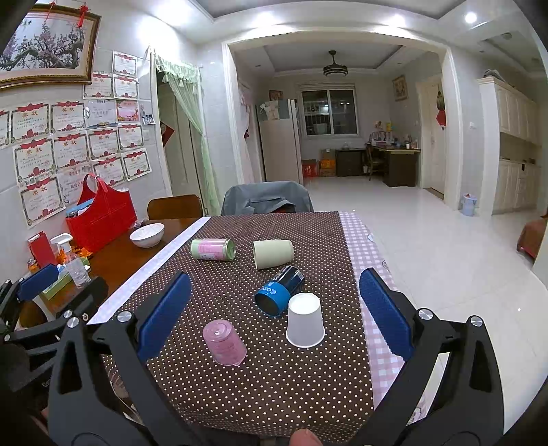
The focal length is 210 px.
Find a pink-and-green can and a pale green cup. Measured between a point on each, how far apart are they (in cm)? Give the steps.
Pink-and-green can: pixel (213, 249), depth ≈ 60.6 cm
Pale green cup: pixel (273, 253), depth ≈ 54.9 cm
Gap across the image ≈ 17.9 cm
Depth gap = 60.6 - 54.9 = 5.7 cm
Straight-line distance = √(gap across the image² + depth gap²) = √(17.9² + 5.7²) = 18.8 cm
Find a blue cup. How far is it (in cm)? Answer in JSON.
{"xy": [279, 290], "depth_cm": 39.7}
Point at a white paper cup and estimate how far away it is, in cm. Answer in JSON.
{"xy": [305, 325], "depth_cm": 30.9}
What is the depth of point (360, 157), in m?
4.468
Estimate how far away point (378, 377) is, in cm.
22.7
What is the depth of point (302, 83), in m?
4.316
